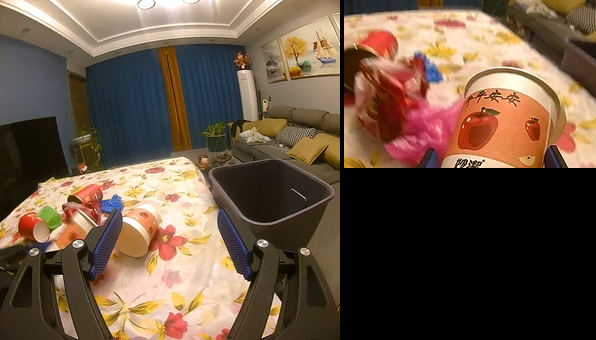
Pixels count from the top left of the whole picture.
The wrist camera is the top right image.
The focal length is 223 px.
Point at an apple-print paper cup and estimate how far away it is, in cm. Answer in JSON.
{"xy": [499, 142], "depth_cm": 10.3}
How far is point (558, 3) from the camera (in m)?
2.503
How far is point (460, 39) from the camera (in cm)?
45.0
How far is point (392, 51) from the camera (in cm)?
27.1
